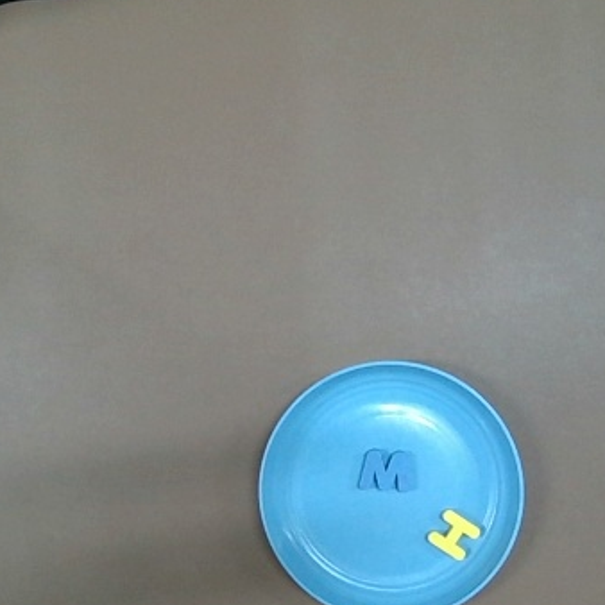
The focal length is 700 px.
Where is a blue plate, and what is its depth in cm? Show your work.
Position in the image: (392, 484)
Opposite edges: (260, 492), (523, 492)
Apparent span = 523 - 260 = 263 px
Physical span ≈ 19.7 cm
Distance from the camera = focal length × physical span / apparent span = 700 × 19.7 / 263 = 52.4 cm
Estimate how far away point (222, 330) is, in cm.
54.6
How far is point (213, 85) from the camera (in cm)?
53.4
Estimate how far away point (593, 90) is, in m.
0.51
